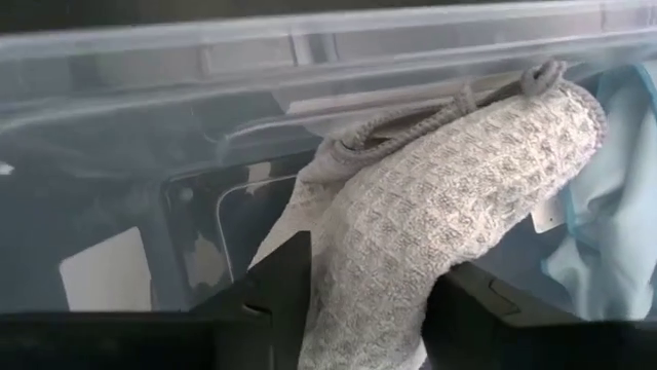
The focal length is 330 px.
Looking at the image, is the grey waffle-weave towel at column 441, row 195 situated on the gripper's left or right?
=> right
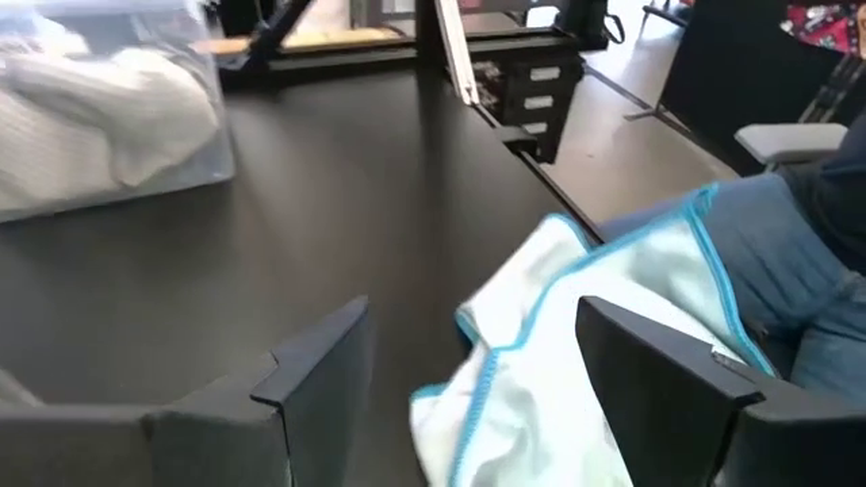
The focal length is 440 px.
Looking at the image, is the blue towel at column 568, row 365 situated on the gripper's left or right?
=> right
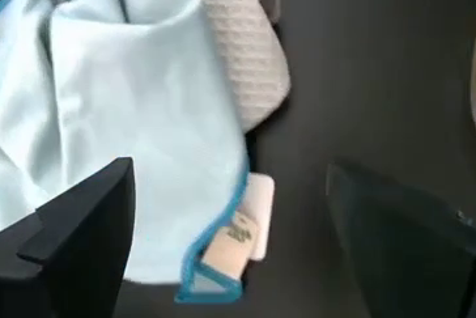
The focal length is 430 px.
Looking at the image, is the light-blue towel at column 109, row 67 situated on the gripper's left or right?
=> left
